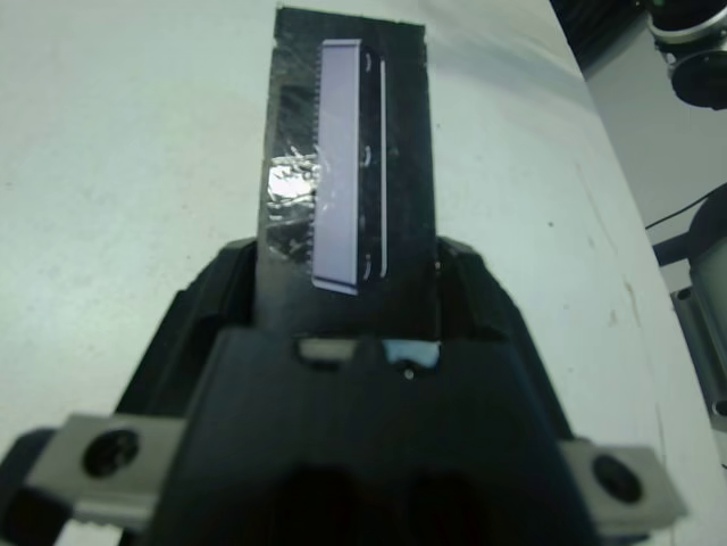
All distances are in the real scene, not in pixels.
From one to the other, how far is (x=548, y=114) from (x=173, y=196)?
308mm

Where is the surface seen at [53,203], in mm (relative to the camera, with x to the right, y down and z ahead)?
(-106, -26, 119)

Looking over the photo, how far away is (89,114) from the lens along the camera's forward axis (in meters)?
0.139

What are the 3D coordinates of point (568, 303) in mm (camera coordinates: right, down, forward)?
(125, 16, 189)

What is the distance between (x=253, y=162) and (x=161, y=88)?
5.6cm

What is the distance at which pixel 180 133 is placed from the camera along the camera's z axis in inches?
5.96

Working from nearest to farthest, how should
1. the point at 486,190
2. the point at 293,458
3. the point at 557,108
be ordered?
1. the point at 293,458
2. the point at 486,190
3. the point at 557,108

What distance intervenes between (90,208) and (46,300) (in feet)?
0.123

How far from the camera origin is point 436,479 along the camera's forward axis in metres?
0.042

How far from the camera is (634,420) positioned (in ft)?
0.558

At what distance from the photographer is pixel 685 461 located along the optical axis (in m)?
0.173

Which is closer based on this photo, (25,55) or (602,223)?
(25,55)

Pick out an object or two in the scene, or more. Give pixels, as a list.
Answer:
- lid (347,171)

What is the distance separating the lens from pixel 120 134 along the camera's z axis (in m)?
0.140

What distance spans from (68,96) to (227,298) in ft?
0.446

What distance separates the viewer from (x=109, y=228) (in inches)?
4.84

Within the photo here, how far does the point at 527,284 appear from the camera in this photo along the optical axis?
0.182 m

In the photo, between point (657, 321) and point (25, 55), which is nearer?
point (25, 55)
